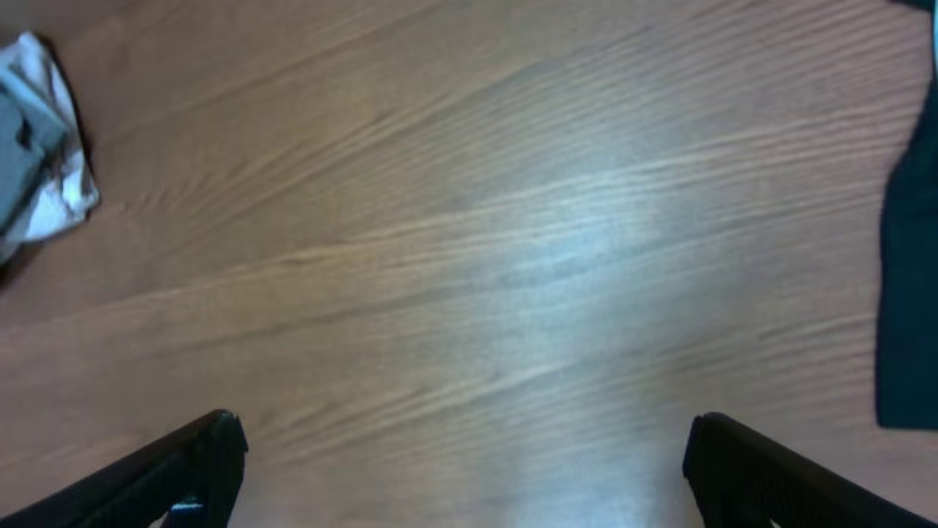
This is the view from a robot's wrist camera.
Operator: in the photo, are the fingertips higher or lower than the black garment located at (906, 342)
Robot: lower
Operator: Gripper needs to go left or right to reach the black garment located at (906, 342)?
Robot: right
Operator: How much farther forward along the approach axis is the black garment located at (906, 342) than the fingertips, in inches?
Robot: ~9.0in
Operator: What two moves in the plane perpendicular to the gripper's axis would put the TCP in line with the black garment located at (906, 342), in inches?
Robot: right: 13.1in, down: 5.2in
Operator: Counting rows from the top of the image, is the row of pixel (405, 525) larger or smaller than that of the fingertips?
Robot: larger
